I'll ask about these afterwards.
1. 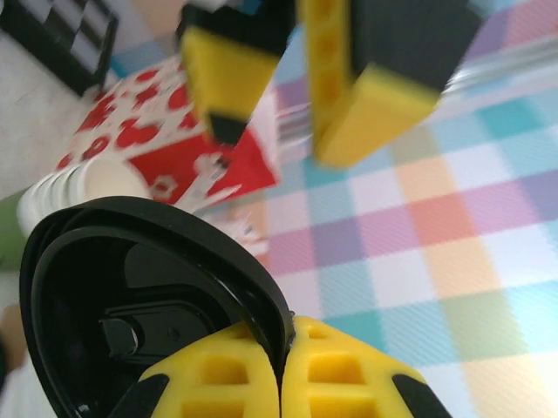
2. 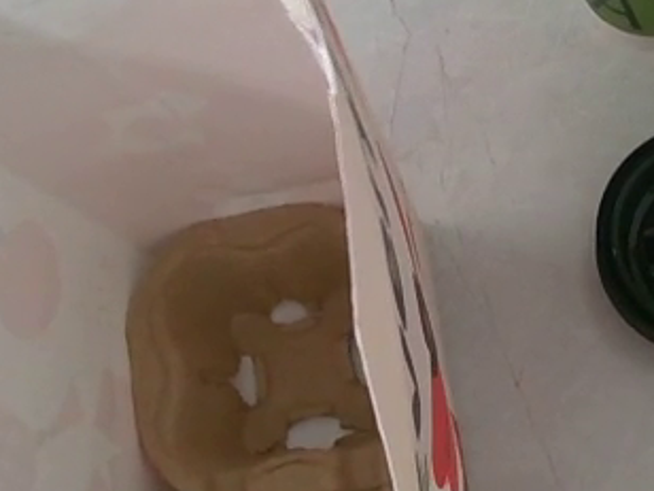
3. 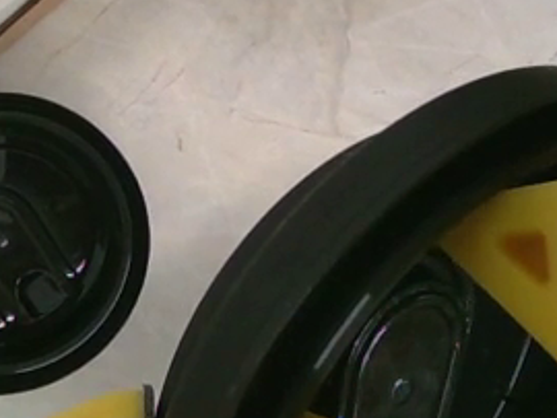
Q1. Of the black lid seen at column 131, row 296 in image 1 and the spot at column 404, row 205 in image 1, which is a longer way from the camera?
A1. spot at column 404, row 205 in image 1

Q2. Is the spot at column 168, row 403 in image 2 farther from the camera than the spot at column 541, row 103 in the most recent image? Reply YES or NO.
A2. YES

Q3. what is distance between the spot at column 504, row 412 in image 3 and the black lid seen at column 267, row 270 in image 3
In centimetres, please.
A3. 7.1

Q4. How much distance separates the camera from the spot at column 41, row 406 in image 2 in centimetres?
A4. 25.2

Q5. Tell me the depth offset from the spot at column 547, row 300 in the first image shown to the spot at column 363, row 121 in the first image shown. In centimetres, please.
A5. -35.6

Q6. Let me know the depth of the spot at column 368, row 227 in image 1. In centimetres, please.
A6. 60.4

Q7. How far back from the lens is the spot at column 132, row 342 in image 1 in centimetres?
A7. 11.2

